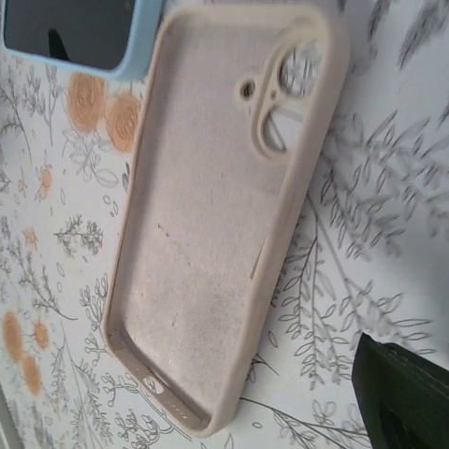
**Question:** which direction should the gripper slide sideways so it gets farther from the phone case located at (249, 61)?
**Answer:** left

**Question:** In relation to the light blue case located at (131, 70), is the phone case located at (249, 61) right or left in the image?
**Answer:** right

